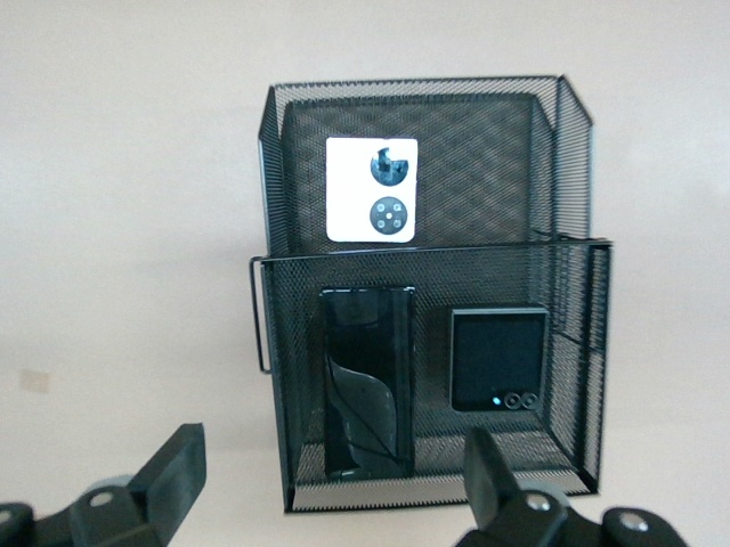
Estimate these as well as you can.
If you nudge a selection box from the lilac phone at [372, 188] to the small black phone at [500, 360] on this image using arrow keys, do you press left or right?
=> Right.
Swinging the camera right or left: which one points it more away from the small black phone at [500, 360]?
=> Left.
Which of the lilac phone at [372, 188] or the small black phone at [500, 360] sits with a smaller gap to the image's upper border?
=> The lilac phone.
